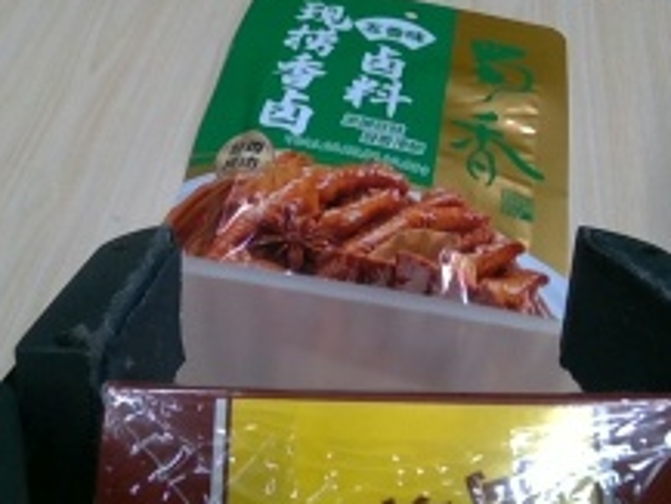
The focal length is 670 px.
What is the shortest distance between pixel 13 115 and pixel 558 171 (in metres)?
0.241

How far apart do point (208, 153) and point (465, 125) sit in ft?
0.371

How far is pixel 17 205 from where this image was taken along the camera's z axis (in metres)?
0.266

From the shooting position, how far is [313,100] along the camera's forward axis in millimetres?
293

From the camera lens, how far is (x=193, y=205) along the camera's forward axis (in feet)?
0.876

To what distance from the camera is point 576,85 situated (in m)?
0.329

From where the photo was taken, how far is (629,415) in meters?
0.068

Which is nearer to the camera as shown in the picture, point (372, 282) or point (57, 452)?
point (57, 452)

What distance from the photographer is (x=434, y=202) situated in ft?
0.882

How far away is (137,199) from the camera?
0.895ft

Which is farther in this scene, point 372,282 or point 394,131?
point 394,131

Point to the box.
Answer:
(403, 496)

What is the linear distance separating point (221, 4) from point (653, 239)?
0.771ft

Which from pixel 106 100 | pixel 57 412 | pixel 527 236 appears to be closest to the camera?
pixel 57 412

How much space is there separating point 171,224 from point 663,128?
9.11 inches

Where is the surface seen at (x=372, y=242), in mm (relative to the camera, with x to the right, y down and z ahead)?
(14, -4, 256)

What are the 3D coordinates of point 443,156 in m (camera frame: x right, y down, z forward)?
(0.045, -0.041, 0.284)

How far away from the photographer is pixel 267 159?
10.74 inches
